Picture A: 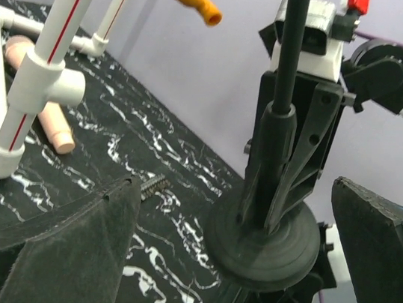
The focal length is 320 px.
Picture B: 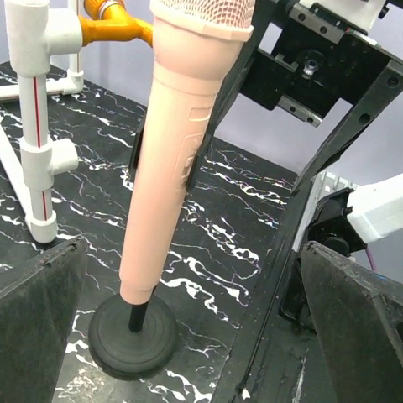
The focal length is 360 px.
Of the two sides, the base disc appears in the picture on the left.
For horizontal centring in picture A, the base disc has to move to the left.
